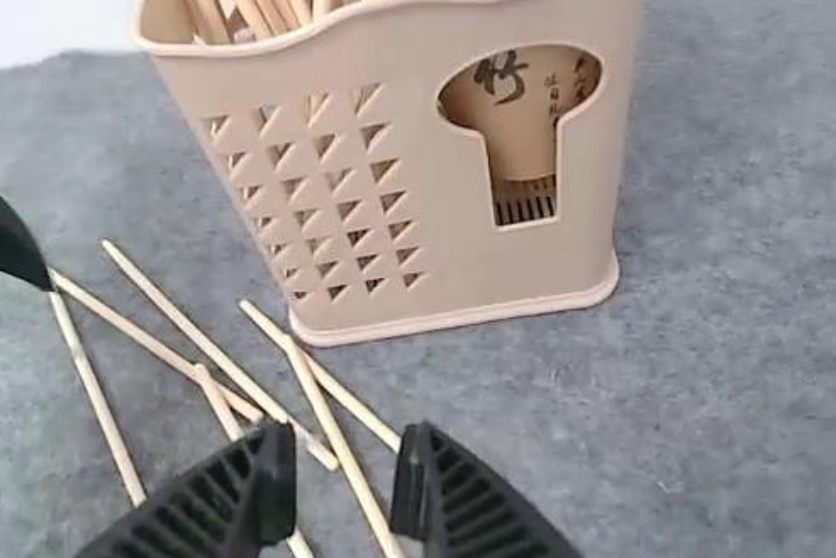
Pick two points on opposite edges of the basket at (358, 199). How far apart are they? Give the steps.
Physical size ≈ 13.4 cm
Edge pixels: (204, 149), (625, 118)
Size in pixels = √((625 - 204)² + (149 - 118)²) = 422 px
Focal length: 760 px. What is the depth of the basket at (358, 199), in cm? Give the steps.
Distance = focal length × physical size / size in pixels = 760 × 13.4 / 422 = 24.1 cm
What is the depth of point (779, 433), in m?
0.268
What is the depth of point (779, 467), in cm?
26.1
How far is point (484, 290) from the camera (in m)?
0.312
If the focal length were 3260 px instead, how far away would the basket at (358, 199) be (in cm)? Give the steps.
Distance = focal length × physical size / size in pixels = 3260 × 13.4 / 422 = 103.5 cm
